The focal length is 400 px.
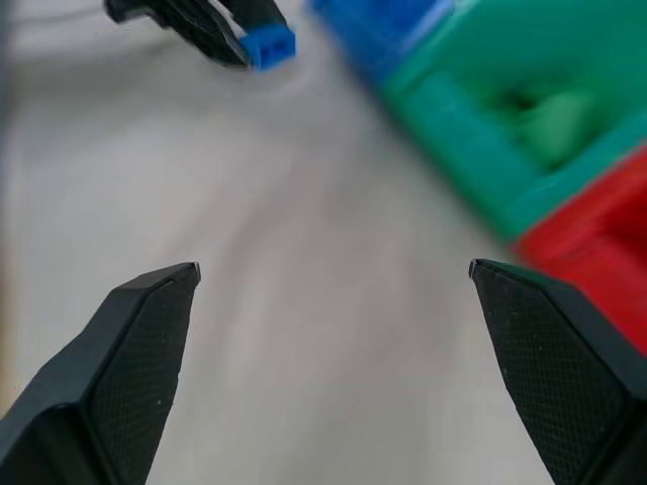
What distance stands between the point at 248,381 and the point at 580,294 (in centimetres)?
11.5

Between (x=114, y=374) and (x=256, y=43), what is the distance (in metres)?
0.22

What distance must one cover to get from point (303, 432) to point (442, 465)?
4.6 cm

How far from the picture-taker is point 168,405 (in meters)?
0.08

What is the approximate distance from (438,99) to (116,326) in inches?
7.86

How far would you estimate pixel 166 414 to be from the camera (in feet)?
0.26

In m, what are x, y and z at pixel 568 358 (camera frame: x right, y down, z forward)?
(0.042, 0.019, 0.066)

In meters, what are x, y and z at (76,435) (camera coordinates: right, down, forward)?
(-0.034, 0.027, 0.055)

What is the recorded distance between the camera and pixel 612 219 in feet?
0.50

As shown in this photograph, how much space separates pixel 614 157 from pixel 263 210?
15.4 centimetres

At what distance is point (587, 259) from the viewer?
15.5 cm

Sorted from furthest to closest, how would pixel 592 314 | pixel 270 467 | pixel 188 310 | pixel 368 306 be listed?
pixel 368 306, pixel 270 467, pixel 188 310, pixel 592 314

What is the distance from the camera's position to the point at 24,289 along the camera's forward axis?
168 millimetres

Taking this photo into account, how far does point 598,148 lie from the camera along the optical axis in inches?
6.17

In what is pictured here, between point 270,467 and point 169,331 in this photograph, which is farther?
point 270,467

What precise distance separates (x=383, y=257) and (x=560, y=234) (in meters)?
0.07

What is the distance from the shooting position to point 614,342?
0.06m

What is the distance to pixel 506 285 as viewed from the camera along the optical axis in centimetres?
8.6

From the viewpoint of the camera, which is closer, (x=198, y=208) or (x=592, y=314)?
(x=592, y=314)

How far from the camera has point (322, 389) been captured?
150mm

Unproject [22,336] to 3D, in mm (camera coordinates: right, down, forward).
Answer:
(-115, 37, 154)

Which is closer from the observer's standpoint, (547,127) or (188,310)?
(188,310)

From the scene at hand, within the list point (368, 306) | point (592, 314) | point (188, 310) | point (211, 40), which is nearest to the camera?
point (592, 314)
